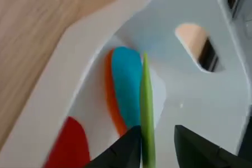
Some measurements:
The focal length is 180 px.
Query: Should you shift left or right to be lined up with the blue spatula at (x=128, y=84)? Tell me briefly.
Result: Left, that's it.
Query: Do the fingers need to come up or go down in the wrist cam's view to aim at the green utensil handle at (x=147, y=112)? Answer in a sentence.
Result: Move up in the image.
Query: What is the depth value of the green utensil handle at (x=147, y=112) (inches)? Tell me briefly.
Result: Roughly 4 inches from the viewpoint.
